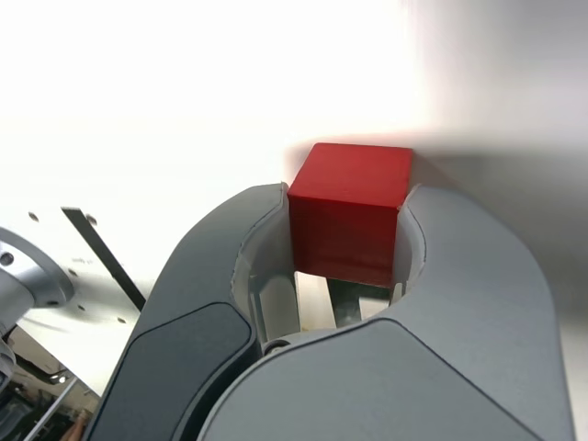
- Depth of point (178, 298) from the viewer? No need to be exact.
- 3 in
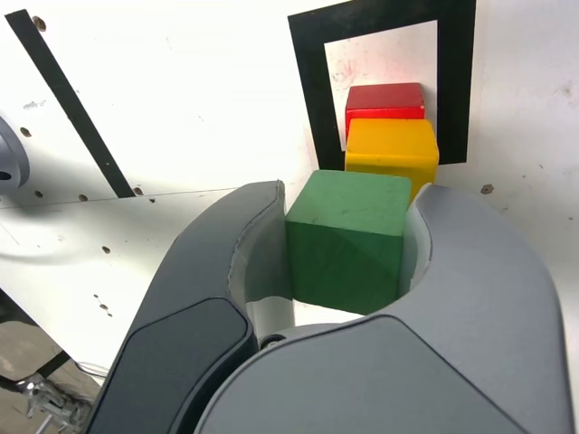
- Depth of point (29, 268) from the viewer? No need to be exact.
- 17 in
